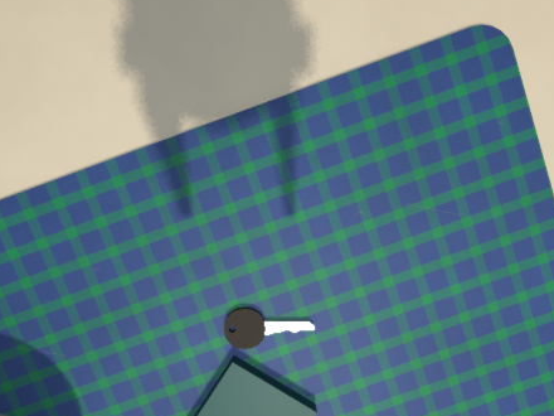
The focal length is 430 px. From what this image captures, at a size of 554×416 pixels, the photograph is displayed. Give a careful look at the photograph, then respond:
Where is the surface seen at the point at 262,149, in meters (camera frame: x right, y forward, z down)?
(-0.008, 0.234, -0.031)

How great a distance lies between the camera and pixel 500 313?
244mm

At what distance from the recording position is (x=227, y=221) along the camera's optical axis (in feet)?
0.779

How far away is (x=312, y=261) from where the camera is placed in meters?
0.240

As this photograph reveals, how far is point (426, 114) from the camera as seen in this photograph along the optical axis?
0.768 ft

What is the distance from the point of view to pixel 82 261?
238 mm

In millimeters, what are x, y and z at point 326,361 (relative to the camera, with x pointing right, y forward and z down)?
(29, 245, 88)

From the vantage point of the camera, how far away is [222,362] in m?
0.245

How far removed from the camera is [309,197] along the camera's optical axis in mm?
237

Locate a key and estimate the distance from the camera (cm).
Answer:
(257, 327), 23.9 cm

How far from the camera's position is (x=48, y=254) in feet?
0.780
